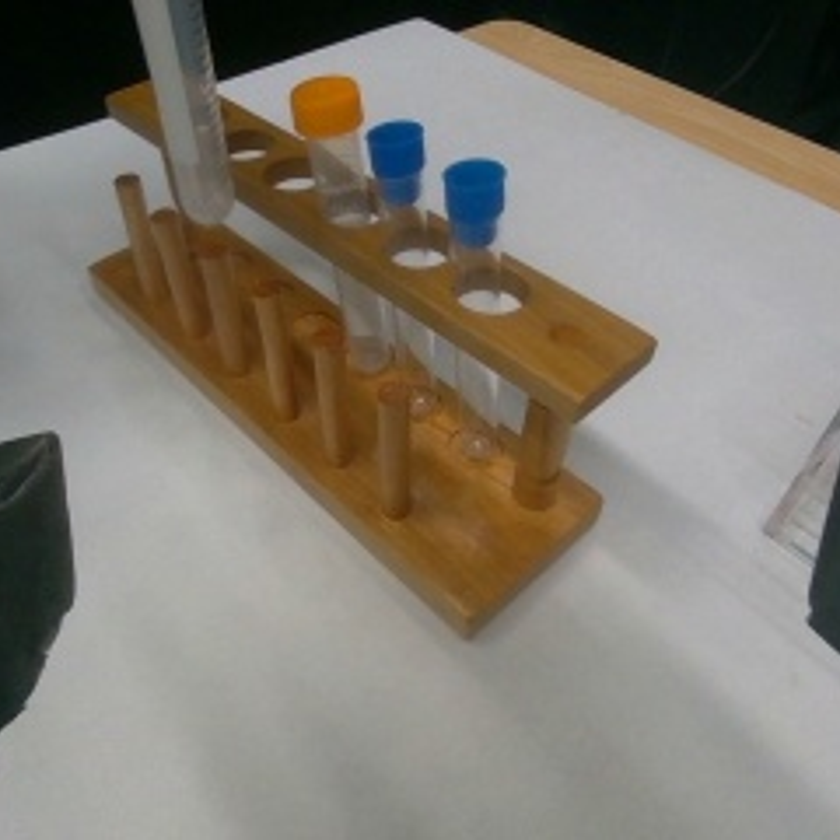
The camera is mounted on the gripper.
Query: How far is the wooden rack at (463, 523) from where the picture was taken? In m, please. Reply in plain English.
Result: 0.251 meters or so.
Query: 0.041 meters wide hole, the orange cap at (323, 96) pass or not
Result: yes
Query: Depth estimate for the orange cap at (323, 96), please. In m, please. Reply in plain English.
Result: Roughly 0.219 meters.
